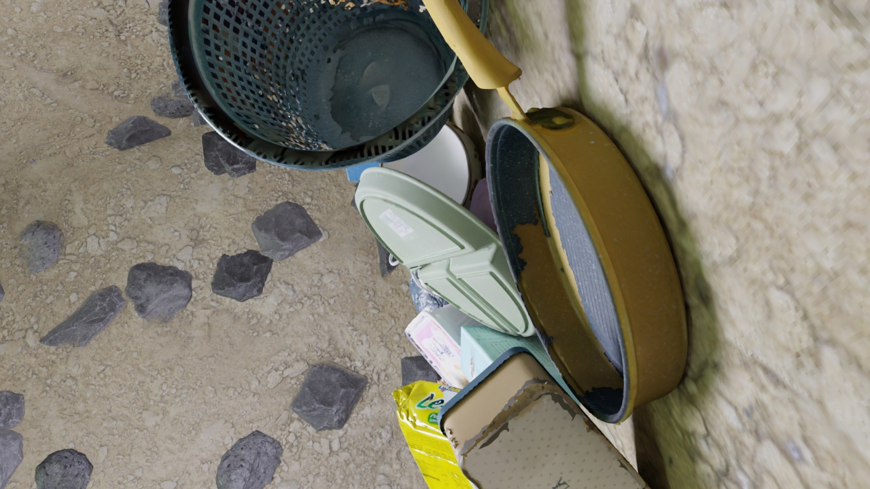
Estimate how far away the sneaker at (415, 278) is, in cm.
80.1
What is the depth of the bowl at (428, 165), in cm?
64.7
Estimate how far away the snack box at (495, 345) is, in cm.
60.8
